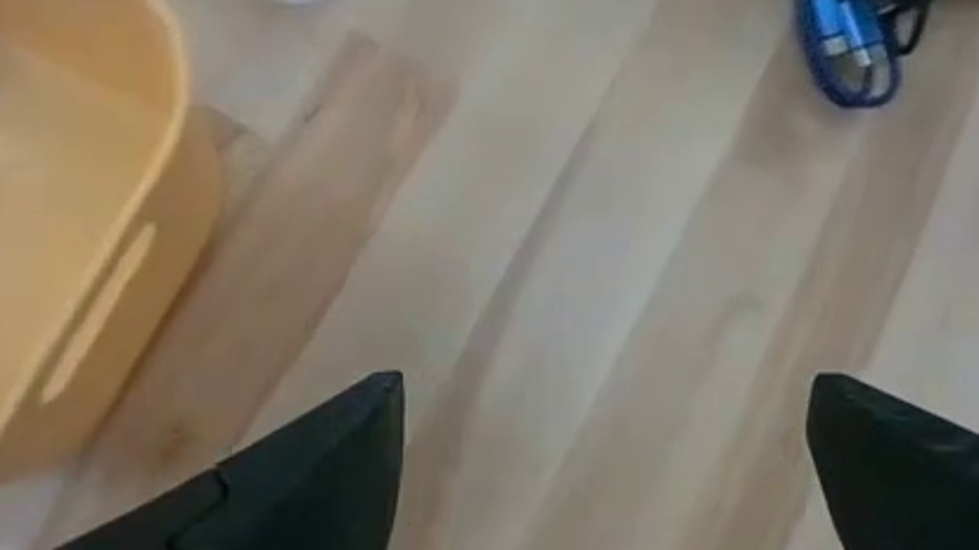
1. Along the approach direction, how far is the yellow bin seen at (1, 178) past the fingertips?
143 mm.
2. Check whether the yellow bin seen at (1, 178) lies right of the TCP.
No.
